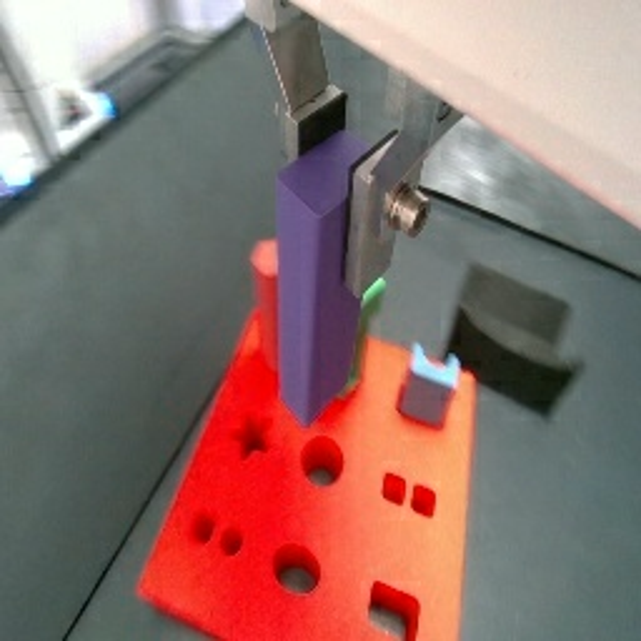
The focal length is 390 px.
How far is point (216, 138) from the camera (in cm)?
45.7
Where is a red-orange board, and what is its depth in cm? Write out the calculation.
Pixel: (389, 532)
Edges: (189, 468), (465, 521)
Span in pixels = √((465 - 189)² + (521 - 468)²) = 281 px
True span ≈ 23.1 cm
Depth = focal length · true span / span in pixels = 390 · 23.1 / 281 = 32.1 cm
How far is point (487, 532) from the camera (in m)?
0.36
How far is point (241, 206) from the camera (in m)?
0.47
